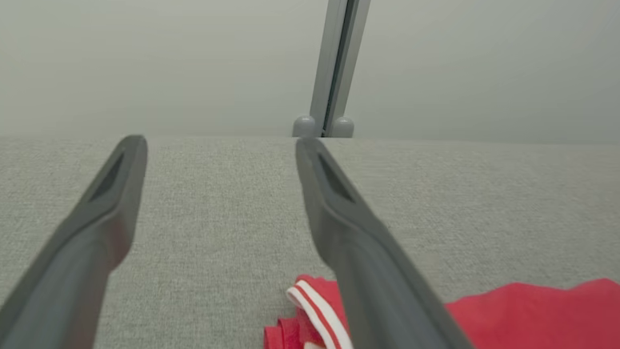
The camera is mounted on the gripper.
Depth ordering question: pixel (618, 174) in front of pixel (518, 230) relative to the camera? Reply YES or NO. NO
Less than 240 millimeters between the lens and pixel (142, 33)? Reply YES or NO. NO
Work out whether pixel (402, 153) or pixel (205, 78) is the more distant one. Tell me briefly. Looks like pixel (205, 78).
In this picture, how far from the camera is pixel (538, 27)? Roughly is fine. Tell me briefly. Close to 701 millimeters.
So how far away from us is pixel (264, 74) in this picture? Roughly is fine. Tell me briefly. Close to 676 millimeters.
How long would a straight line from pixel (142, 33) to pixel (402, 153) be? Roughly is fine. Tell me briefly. I'd say 456 millimeters.
